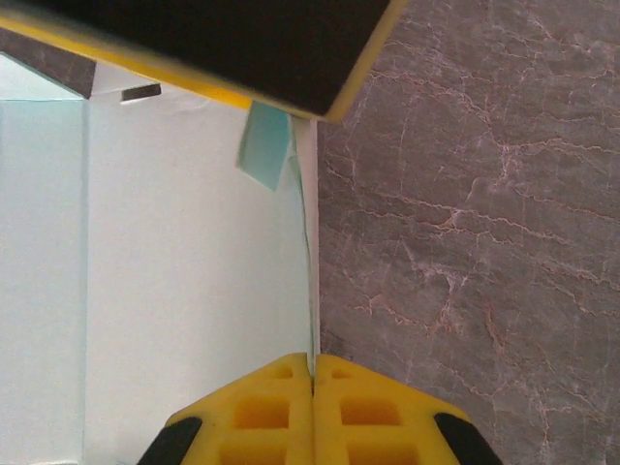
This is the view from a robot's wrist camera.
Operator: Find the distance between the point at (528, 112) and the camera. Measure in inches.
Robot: about 7.7in
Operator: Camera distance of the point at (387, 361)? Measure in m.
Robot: about 0.169m
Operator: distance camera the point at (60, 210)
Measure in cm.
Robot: about 15.8cm
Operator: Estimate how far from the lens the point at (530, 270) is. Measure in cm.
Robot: about 18.2cm
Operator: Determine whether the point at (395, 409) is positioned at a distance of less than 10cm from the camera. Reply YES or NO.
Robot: YES
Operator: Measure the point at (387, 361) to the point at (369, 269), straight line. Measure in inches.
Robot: about 1.6in
